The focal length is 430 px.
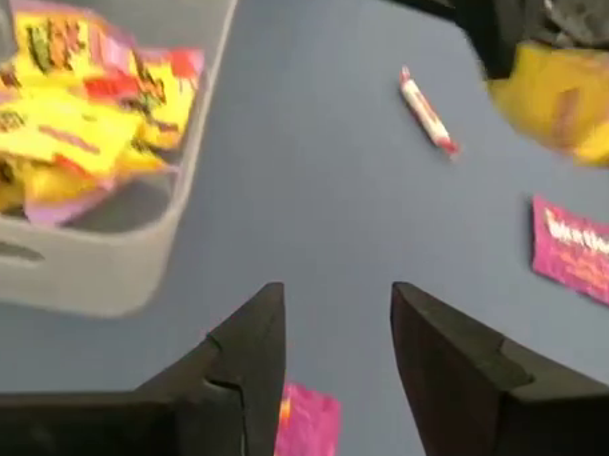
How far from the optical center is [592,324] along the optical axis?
283 millimetres

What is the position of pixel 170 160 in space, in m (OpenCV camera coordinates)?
(-0.076, -0.038, 0.245)

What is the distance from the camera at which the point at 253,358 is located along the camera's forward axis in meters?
0.069

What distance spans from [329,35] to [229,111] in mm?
142

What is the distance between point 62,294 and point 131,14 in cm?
18.4

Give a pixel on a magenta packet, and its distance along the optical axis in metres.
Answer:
[302,426], 0.191 metres

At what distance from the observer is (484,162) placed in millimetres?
342

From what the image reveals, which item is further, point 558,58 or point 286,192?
point 286,192

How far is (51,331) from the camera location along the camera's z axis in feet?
0.597

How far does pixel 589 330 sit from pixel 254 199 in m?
0.230

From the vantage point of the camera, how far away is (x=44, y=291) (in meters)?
0.176

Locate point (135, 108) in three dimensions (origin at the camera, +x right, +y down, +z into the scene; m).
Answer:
(-0.094, -0.066, 0.238)

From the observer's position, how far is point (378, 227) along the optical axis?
0.891ft

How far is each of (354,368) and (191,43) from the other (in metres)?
0.222

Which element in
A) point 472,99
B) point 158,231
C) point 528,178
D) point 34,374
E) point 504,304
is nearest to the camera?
point 158,231

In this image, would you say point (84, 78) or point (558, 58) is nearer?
point (558, 58)

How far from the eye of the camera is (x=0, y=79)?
0.214 metres

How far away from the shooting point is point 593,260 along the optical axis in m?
0.311
